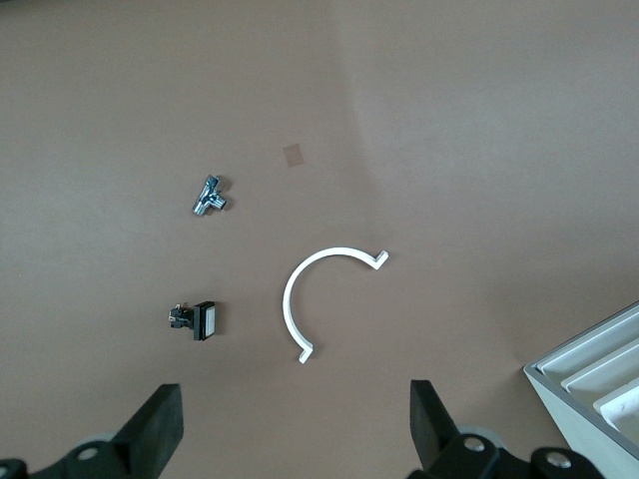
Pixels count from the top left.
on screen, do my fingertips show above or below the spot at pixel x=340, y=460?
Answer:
In the photo, the fingertips are above the spot at pixel x=340, y=460.
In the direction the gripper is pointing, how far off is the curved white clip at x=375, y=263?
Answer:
About 37.4 cm, forward only.
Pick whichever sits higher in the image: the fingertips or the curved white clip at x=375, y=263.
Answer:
The curved white clip at x=375, y=263 is higher in the image.
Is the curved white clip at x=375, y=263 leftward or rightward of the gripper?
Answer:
right
